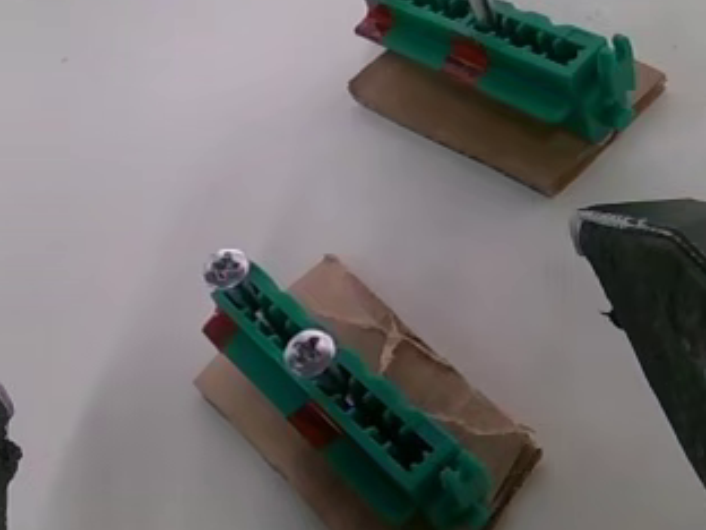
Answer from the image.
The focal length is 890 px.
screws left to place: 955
Q1. Does the point at (x=229, y=254) fall at a range of less than 8 cm from the camera?
A1. nope

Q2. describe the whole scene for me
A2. Two green plastic pieces with rows of slots sit on cardboard bases, with reddish tape on their sides. The nearer one holds two cross-head screws, and the farther one is partly cut off at the top with a metal piece standing in it. Dark gripper fingers show at the left and right edges.

Q3. The point at (x=333, y=300) — depth in cm?
A3. 14.3 cm

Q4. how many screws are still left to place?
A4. 955 screws

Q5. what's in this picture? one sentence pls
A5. Two green slotted plastic parts mounted on pieces of cardboard, with metal screws standing in them and dark gripper fingers at the edges.

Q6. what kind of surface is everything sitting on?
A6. A plain, pale white surface

Q7. What depth does the camera see the point at (x=179, y=499) at in cm?
A7. 13.6 cm

Q8. How much greater is the camera distance to the point at (x=422, y=132) than to the green screw holder at (x=349, y=404) in cm?
A8. 4.6 cm

